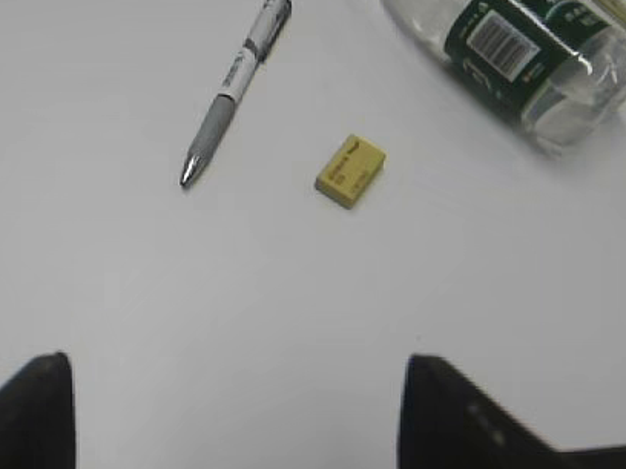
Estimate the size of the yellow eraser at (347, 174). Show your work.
Actual span ≈ 3.5 cm
Edge pixels: (331, 197), (371, 142)
Span in pixels = sqrt((371 - 331)^2 + (197 - 142)^2) = 68 px
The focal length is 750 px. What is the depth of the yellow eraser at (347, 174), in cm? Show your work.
Distance from the camera = focal length * actual span / span in pixels = 750 * 3.5 / 68 = 38.6 cm
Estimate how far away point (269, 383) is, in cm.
33.1
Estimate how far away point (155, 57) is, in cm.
41.4
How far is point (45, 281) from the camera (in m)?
0.35
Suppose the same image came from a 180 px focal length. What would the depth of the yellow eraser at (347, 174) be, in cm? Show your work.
Distance from the camera = focal length * actual span / span in pixels = 180 * 3.5 / 68 = 9.3 cm
